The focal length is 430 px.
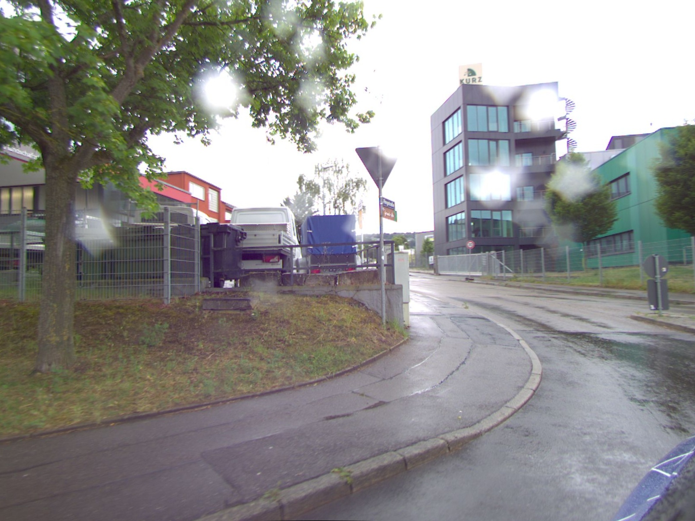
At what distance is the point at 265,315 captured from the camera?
665 cm

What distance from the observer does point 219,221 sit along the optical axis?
26.7 feet

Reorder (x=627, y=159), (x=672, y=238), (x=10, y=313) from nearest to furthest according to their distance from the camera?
(x=10, y=313) < (x=672, y=238) < (x=627, y=159)

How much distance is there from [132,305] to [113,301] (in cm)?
40

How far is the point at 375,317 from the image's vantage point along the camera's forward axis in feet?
23.7

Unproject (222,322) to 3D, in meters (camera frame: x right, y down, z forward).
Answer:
(-1.88, 0.90, 6.32)

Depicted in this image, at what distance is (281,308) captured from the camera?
22.5ft

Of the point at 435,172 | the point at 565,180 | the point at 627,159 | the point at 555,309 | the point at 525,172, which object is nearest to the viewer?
the point at 555,309

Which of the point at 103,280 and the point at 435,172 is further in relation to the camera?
the point at 435,172

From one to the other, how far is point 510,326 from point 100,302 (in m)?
7.43

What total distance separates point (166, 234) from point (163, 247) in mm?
1663

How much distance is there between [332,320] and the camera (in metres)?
6.67

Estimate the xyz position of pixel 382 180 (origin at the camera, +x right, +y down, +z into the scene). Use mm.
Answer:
(591, -1307, 7361)

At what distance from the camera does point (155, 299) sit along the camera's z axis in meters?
6.93

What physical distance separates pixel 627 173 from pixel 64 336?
36.9 meters

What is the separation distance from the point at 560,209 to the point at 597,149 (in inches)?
905

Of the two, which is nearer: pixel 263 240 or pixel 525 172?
pixel 263 240

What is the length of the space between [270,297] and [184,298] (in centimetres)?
145

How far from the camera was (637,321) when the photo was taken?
10246 millimetres

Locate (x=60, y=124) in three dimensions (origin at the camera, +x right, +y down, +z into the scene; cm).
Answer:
(-291, -133, 417)

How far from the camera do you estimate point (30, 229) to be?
435 inches

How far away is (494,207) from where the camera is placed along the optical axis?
169ft

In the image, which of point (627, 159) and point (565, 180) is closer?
point (565, 180)
